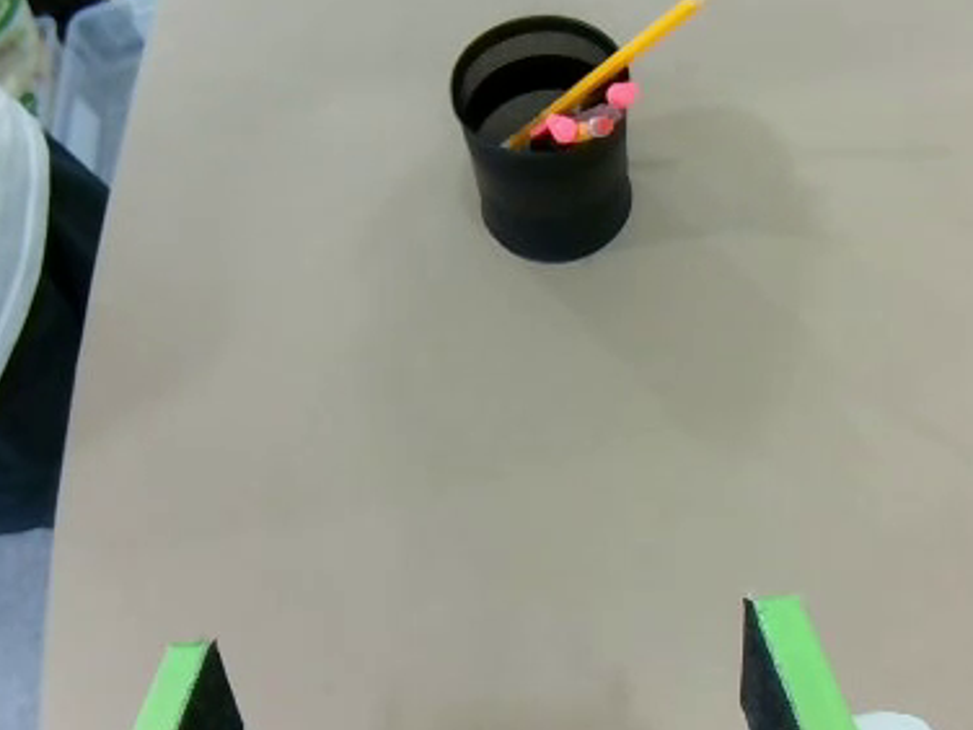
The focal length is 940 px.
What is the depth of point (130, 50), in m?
1.844
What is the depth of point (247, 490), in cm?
47.5
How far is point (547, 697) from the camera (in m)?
0.415
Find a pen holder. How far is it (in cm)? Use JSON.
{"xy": [552, 200], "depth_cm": 43.7}
